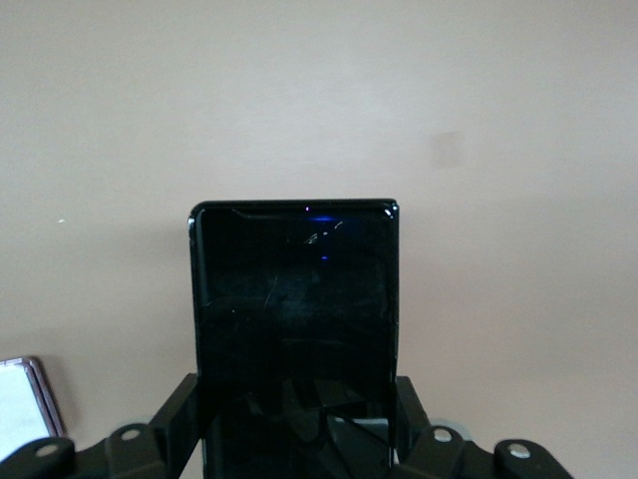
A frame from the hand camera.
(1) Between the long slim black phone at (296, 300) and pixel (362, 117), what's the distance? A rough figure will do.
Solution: I get 22 centimetres.
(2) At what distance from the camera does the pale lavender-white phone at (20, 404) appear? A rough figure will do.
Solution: Maybe 33 centimetres.
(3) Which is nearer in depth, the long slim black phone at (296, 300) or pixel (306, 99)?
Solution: The long slim black phone at (296, 300) is closer.
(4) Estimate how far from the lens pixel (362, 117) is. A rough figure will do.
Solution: Pixel (362, 117) sits about 31 centimetres away.
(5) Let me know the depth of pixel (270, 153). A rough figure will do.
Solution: That's 31 centimetres.
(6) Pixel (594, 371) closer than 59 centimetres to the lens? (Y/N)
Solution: Y.
